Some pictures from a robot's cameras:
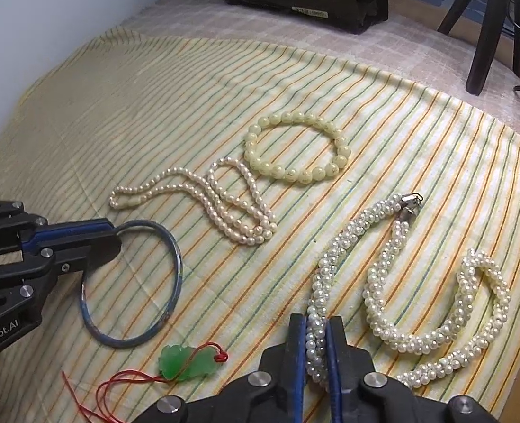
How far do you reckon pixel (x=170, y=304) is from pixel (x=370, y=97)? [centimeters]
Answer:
about 18.1 centimetres
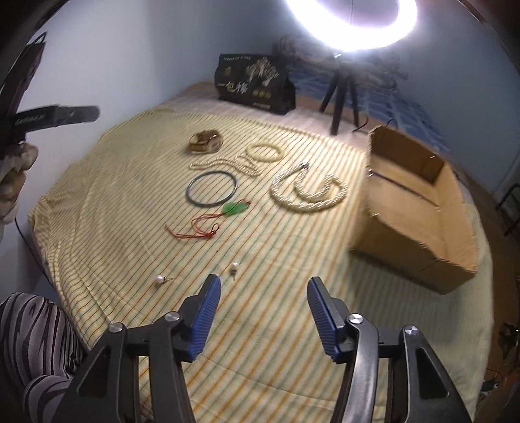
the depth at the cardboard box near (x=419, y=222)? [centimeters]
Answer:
about 23.0 centimetres
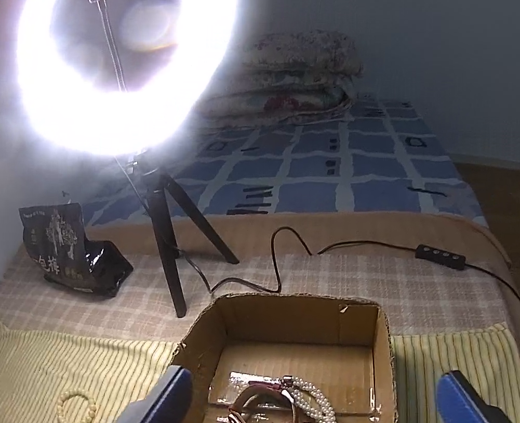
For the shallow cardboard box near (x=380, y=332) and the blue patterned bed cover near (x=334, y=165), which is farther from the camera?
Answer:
the blue patterned bed cover
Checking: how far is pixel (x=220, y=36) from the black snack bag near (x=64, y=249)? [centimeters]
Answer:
about 37.2 centimetres
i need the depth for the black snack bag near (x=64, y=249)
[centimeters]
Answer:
about 42.8 centimetres
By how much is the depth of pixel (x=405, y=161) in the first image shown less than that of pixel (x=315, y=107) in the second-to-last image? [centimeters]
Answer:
32.4 centimetres
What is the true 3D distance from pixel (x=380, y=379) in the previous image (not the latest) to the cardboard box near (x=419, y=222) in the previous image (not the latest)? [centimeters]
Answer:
about 22.1 centimetres
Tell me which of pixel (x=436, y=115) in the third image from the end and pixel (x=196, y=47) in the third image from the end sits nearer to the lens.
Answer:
pixel (x=436, y=115) in the third image from the end
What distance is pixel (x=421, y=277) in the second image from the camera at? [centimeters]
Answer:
about 16.7 centimetres
